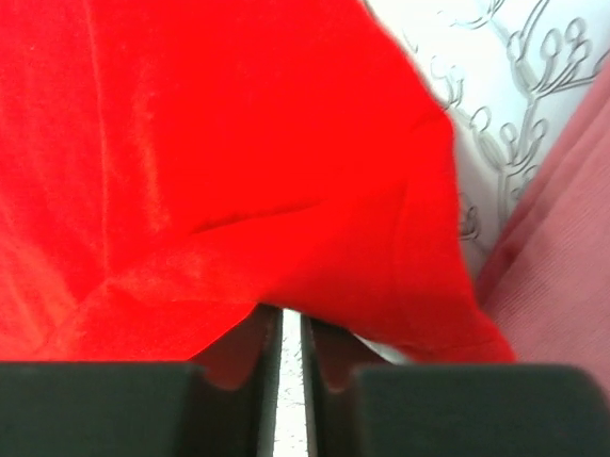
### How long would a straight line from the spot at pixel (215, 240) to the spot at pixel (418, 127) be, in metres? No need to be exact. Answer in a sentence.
From the spot at pixel (215, 240) to the spot at pixel (418, 127) it is 0.08 metres.

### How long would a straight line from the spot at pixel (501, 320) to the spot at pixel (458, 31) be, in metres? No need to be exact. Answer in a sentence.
From the spot at pixel (501, 320) to the spot at pixel (458, 31) it is 0.07 metres.

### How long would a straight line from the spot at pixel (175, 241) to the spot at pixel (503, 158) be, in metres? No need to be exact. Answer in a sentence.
From the spot at pixel (175, 241) to the spot at pixel (503, 158) it is 0.12 metres.

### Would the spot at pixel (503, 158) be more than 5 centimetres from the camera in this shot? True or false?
true

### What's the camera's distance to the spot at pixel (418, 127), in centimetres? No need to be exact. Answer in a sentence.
The spot at pixel (418, 127) appears at a camera distance of 12 centimetres.

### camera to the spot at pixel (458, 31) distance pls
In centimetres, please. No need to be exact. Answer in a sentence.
The spot at pixel (458, 31) lies at roughly 10 centimetres from the camera.

